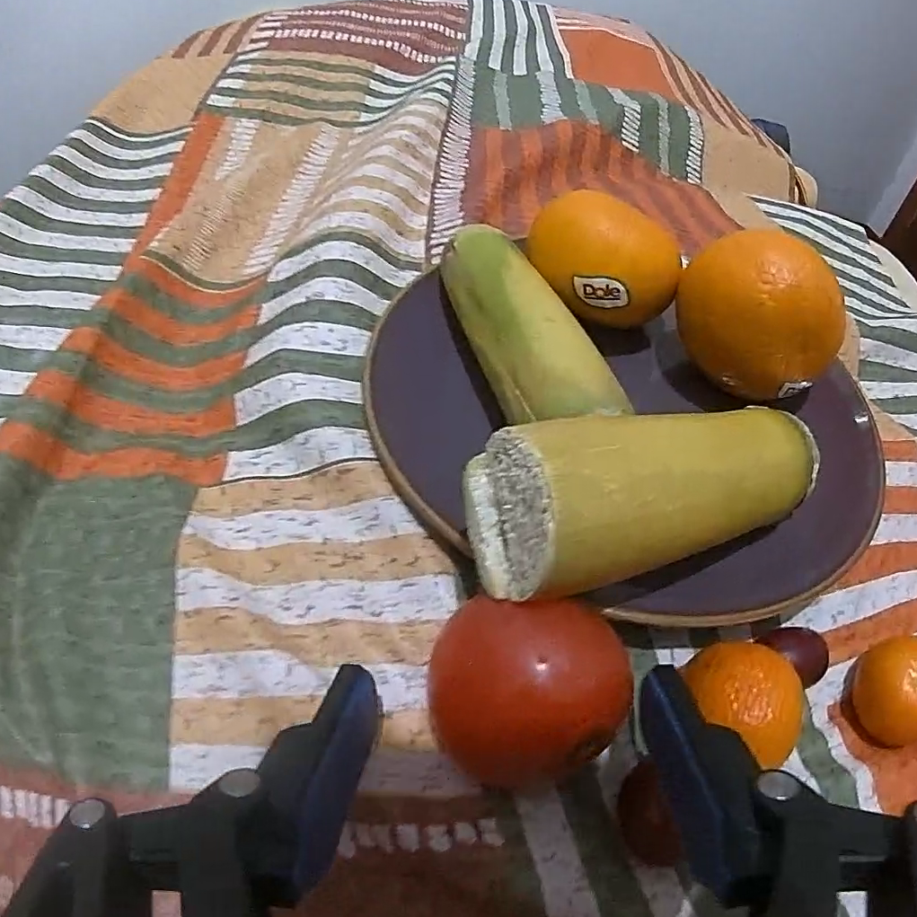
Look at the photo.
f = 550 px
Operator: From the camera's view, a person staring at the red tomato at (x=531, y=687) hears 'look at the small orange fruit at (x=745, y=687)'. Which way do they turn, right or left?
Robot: right
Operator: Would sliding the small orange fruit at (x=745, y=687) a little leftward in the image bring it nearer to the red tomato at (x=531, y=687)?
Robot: yes
